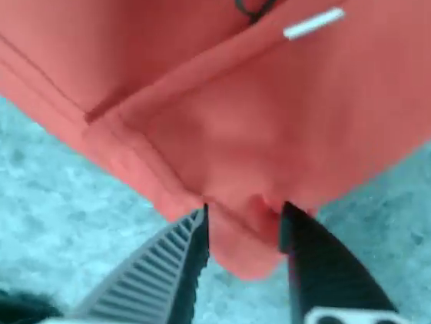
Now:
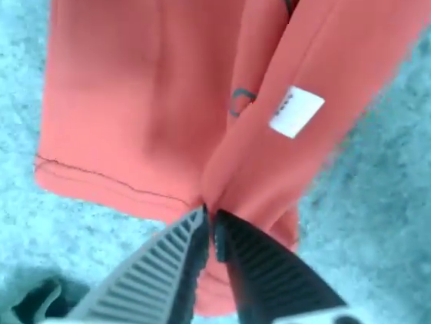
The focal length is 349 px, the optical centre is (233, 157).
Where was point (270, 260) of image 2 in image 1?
on the gripper
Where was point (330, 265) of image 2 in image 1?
[271, 298]
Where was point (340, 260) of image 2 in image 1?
[283, 295]
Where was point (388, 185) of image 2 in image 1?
[363, 239]
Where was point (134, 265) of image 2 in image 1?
on the gripper
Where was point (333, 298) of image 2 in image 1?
on the gripper
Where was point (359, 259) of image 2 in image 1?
hidden
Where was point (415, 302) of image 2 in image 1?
out of view
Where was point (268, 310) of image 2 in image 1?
on the gripper
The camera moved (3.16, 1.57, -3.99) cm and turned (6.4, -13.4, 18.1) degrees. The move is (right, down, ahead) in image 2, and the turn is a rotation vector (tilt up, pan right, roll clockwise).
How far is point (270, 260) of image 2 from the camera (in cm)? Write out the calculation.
Match in image 1: it moves with the camera, so can't triangulate
Estimated depth ~ 10.4 cm
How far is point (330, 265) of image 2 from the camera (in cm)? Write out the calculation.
Match in image 1: (271, 298)
Lens distortion: small
With the camera's turn undone = (271, 298) rotated by (-6.4, 13.4, -18.1) degrees = (416, 322)
Disparity in x = 416 - 330 = 86 px
Pixels from centre = 416 - 233 = 183 px
Depth = (focal length * move right - pixels from centre * move ahead) / disparity = (349 * 3.16 - 183 * (-3.99)) / 86 = (1102.84 - (-730.17)) / 86 = 1833.01 / 86 = 21.3 cm
